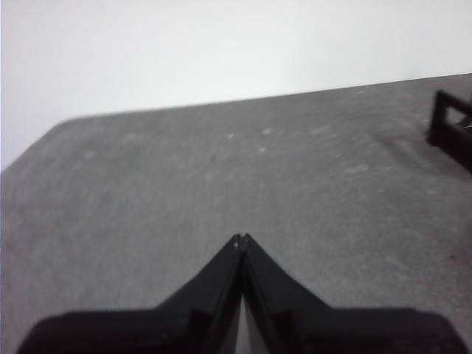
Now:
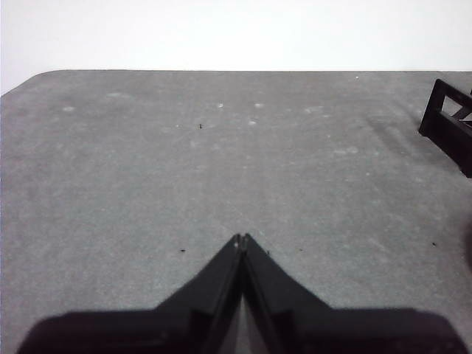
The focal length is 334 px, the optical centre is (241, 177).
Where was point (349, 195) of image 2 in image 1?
[363, 214]
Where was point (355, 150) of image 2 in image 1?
[366, 168]
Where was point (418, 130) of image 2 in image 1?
[427, 140]
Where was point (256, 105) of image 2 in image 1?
[265, 131]
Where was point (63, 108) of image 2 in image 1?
[84, 155]
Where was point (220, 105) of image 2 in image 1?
[231, 136]
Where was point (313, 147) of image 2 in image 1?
[323, 168]
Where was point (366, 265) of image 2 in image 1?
[385, 284]
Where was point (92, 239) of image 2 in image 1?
[121, 279]
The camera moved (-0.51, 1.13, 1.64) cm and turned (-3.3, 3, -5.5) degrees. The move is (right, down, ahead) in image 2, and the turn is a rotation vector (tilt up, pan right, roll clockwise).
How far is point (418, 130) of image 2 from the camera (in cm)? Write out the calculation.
Same point in image 1: (427, 140)
Lens distortion: small
With the camera's turn undone = (427, 140) rotated by (3.3, -3, 5.5) degrees = (409, 139)
Disparity in x = 409 - 418 = -9 px, too small to triangulate
Depth by eye ≈ 48.9 cm
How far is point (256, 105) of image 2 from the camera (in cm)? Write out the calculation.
Same point in image 1: (265, 131)
Lens distortion: small
With the camera's turn undone = (265, 131) rotated by (3.3, -3, 5.5) degrees = (253, 113)
Disparity in y = 113 - 105 = 8 px, too small to triangulate
Depth by eye ≈ 55.8 cm
